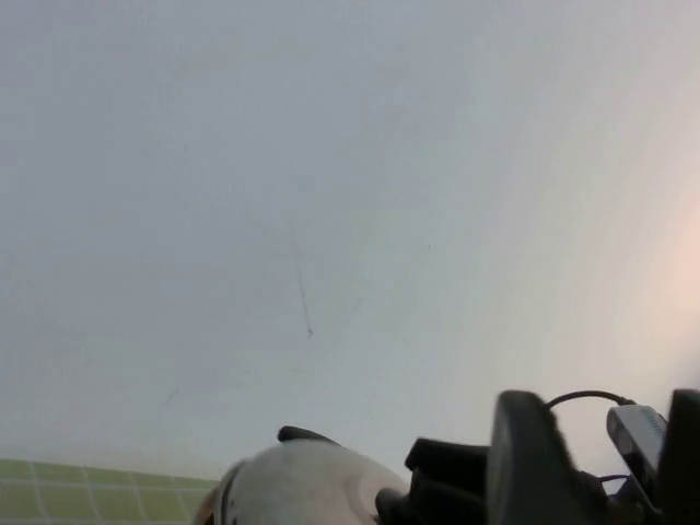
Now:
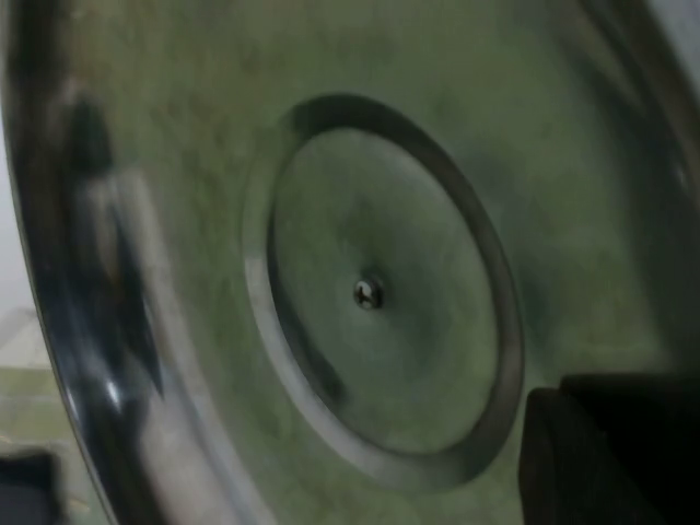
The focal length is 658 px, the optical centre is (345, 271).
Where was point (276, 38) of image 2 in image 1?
out of view
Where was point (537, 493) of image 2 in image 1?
on the gripper
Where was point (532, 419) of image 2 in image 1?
on the gripper
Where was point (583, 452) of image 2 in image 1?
on the gripper
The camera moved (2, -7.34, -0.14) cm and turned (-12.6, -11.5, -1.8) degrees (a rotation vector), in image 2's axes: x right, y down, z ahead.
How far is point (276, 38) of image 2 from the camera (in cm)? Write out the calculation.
Same point in image 1: out of view, so can't triangulate
Depth: about 16.5 cm
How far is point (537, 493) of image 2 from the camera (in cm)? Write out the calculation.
Same point in image 1: it moves with the camera, so can't triangulate
Depth: about 9.9 cm
